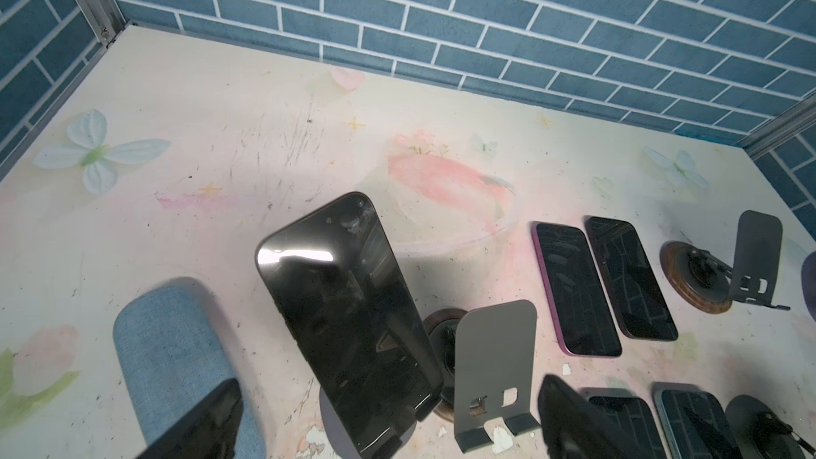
- Is the strip of image to the left of the black phone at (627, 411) wider than the strip to its right?
- Yes
- If a grasp were aimed at the exact centre of this view, on which side of the black phone would the gripper close, right or left?
- Left
